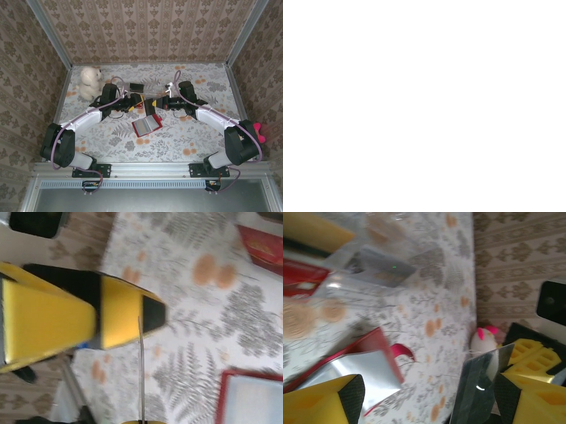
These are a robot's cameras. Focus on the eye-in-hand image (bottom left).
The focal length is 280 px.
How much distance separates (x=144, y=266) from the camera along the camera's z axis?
0.486 metres

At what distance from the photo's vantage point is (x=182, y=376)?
34.5 centimetres

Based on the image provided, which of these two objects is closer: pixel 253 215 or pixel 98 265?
pixel 253 215

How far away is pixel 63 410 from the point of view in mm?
691

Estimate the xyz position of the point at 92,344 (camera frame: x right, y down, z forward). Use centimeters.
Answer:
(-4.0, 2.2, 22.4)

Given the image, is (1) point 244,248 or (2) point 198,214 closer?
(1) point 244,248

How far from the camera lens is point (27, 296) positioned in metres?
0.114

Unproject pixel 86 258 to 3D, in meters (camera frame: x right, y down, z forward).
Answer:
(-0.138, -0.151, 0.711)

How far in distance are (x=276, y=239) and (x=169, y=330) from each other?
0.199 m

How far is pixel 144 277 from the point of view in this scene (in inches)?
18.75

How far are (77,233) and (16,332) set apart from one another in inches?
24.21

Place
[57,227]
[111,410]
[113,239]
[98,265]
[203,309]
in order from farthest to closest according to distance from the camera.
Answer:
[98,265], [113,239], [111,410], [203,309], [57,227]

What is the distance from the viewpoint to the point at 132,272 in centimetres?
52.0

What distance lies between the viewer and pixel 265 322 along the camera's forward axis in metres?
0.261

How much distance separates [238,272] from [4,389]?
2.198 feet

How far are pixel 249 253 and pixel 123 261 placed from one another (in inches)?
12.98

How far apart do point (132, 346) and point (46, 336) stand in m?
0.351

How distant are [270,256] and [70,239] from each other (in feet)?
1.770

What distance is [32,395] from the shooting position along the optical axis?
76.2 cm

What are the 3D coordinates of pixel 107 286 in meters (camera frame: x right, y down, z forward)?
(-0.026, -0.023, 0.210)

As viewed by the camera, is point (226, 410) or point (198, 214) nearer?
point (226, 410)

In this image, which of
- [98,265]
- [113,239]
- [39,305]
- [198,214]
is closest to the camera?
[39,305]

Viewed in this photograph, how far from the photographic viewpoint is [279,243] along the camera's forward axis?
0.710ft
